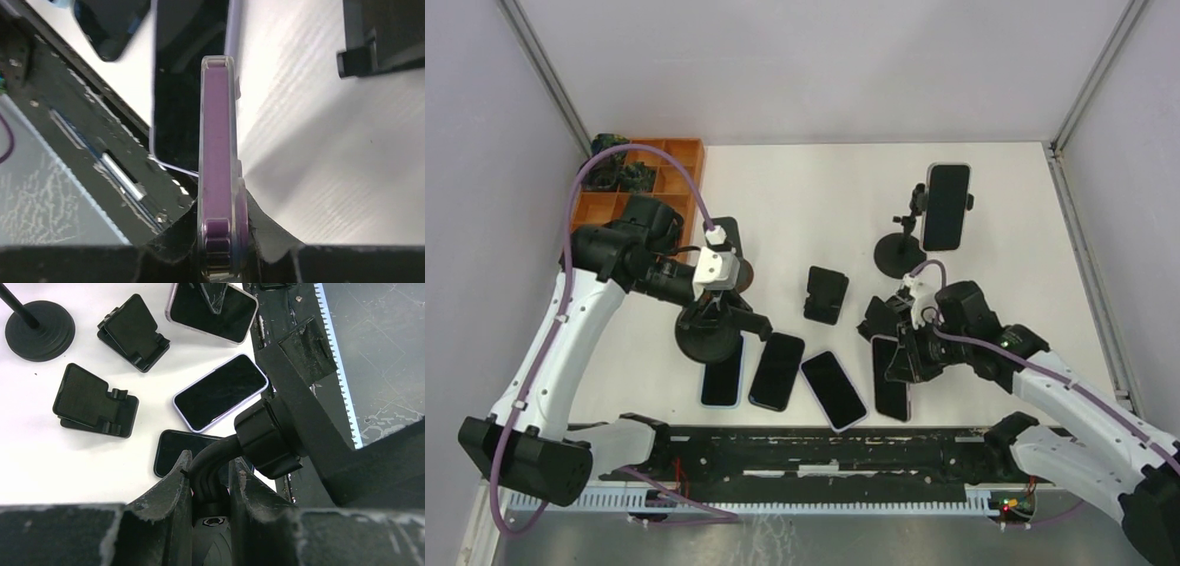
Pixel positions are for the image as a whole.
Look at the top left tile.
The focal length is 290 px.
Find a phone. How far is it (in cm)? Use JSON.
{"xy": [218, 133], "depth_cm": 8.4}
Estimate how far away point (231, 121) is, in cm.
8.6
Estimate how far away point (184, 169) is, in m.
0.257
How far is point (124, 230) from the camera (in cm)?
33.4
